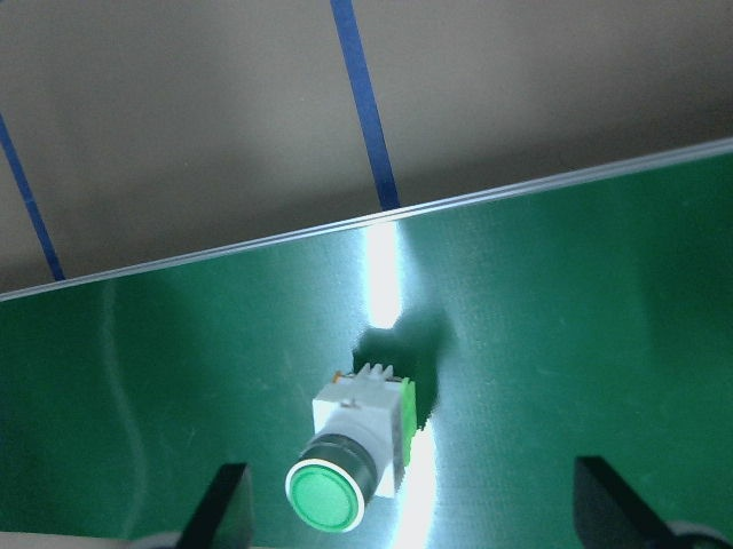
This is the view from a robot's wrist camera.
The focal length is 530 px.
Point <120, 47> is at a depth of 29 cm.
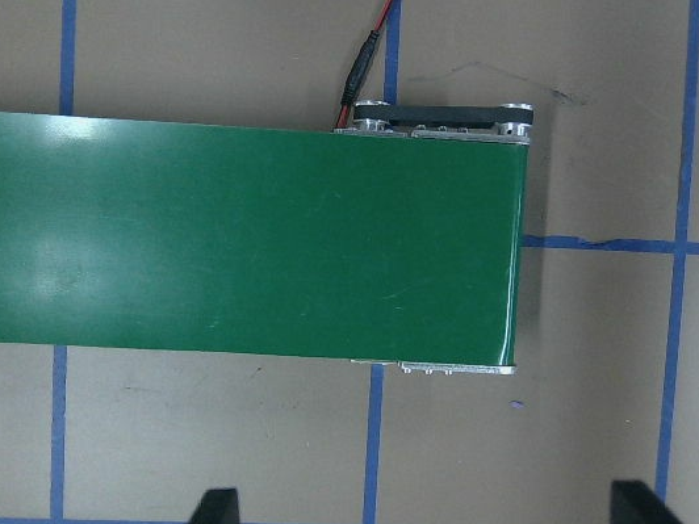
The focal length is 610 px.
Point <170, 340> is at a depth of 41 cm.
